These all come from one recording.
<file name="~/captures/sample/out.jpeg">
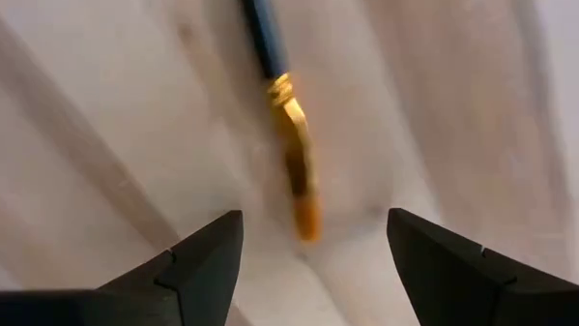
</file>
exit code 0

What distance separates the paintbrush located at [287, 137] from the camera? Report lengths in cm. 9.4 centimeters
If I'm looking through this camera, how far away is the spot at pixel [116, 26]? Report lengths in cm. 8.2 centimeters
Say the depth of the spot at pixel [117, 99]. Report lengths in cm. 8.9 centimeters
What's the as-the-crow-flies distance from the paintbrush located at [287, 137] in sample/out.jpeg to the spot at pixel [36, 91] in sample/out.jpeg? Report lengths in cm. 7.2 centimeters
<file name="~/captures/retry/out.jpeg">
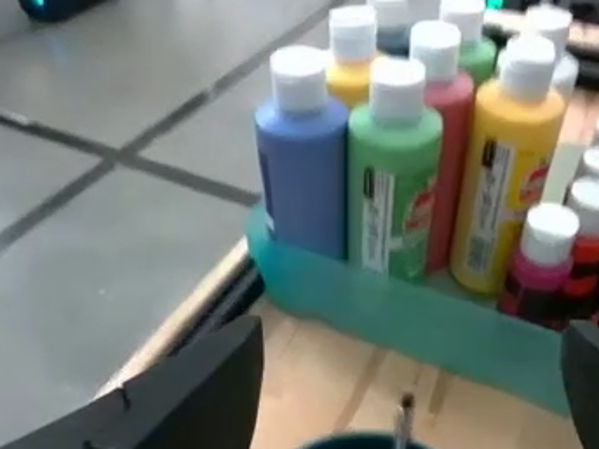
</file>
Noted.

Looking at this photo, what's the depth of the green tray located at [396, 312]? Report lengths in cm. 31.6 centimeters
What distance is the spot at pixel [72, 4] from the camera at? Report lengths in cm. 301.4 centimeters
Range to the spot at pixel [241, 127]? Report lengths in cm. 216.8 centimeters
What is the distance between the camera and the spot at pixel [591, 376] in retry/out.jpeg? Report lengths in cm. 8.8 centimeters
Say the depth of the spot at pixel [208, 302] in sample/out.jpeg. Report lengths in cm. 7.2 centimeters
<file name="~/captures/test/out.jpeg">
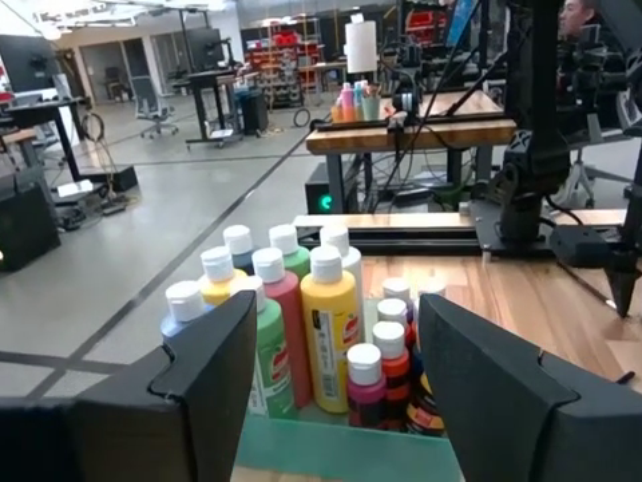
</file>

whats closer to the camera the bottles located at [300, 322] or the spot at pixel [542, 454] The spot at pixel [542, 454]
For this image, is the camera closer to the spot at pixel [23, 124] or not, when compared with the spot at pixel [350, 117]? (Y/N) N
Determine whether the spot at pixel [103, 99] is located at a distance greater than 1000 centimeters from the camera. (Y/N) N
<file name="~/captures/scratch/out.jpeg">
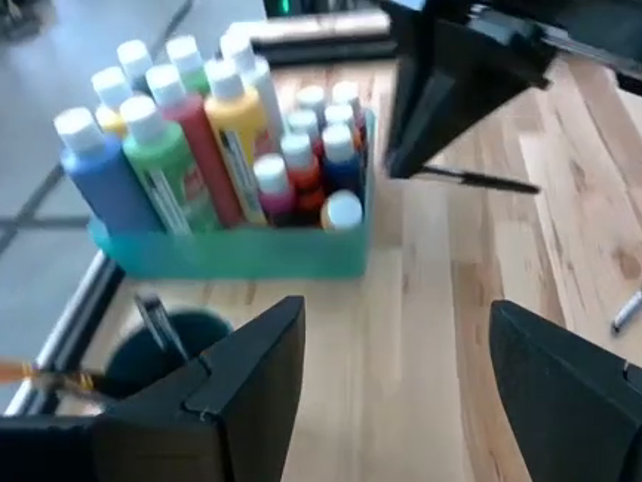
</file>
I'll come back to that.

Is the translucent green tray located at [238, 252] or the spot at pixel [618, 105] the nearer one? The translucent green tray located at [238, 252]
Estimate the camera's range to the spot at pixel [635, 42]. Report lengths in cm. 14.4 centimeters
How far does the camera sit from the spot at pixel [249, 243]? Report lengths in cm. 41.8 centimeters
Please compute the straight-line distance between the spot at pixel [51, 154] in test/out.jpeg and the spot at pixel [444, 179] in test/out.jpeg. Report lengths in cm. 365.2 centimeters
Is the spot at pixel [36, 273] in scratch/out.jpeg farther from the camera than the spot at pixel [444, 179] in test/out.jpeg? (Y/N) N
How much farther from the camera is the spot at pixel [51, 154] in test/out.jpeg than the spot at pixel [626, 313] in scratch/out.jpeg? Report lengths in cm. 370.6 centimeters
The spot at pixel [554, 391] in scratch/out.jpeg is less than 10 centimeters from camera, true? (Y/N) Y
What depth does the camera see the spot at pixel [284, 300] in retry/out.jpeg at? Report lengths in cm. 36.7 centimeters
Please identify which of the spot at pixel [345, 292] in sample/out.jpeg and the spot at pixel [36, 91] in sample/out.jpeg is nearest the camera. The spot at pixel [36, 91] in sample/out.jpeg
